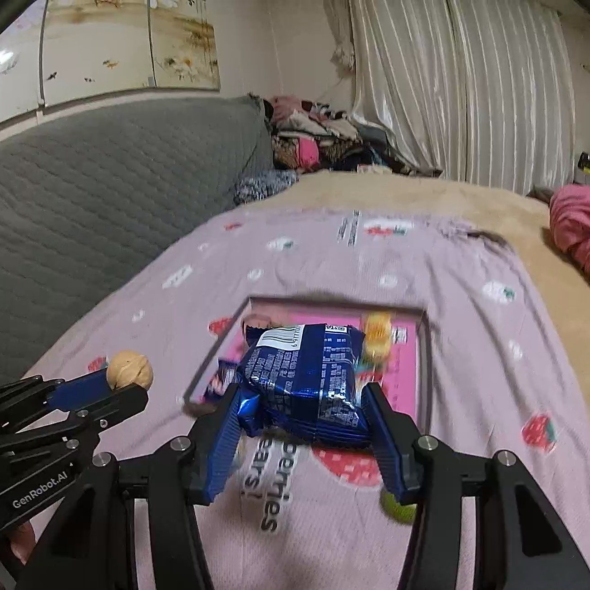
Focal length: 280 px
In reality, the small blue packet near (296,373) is 4.8 centimeters wide.
